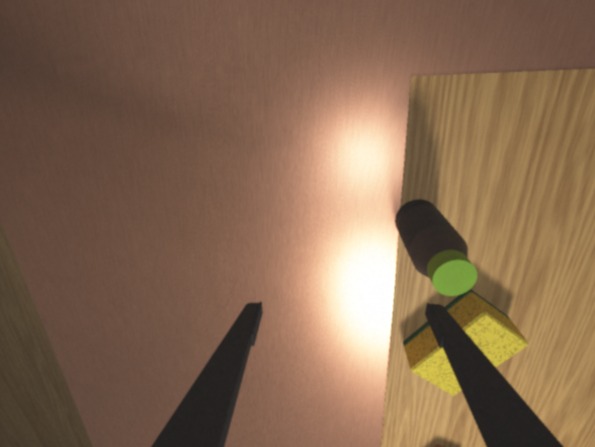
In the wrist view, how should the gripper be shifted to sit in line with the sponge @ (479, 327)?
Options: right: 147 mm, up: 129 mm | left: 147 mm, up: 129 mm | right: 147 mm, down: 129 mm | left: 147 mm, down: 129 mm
right: 147 mm, down: 129 mm

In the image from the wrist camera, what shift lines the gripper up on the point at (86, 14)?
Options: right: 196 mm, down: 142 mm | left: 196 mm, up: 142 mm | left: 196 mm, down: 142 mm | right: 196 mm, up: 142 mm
left: 196 mm, up: 142 mm

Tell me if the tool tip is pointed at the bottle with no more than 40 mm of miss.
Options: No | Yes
No

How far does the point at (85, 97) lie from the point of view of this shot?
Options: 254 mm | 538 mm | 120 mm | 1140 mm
254 mm

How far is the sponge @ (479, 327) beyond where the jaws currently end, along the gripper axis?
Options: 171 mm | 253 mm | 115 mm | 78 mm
115 mm

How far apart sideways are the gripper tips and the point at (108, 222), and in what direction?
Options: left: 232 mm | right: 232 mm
left: 232 mm

